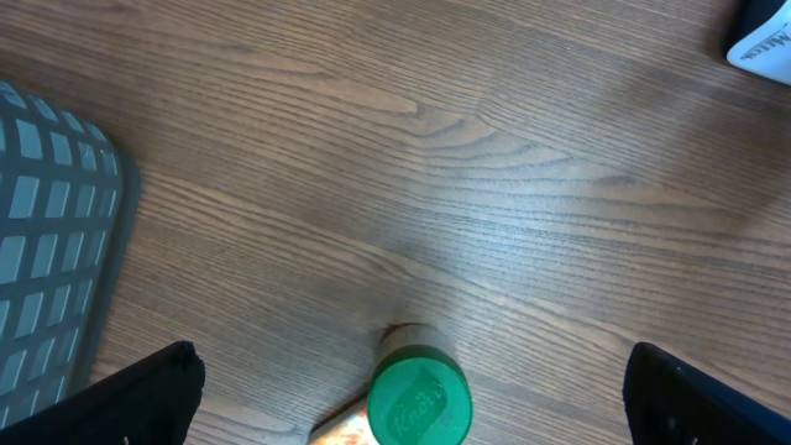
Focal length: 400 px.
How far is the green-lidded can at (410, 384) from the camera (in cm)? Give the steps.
True span ≈ 5.8 cm
Endpoints: (371, 384), (466, 384)
Apparent span = 466 − 371 = 95 px
Depth = focal length × true span / apparent span = 400 × 5.8 / 95 = 24.4 cm
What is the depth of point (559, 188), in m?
0.326
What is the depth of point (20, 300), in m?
0.227
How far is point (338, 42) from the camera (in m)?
0.330
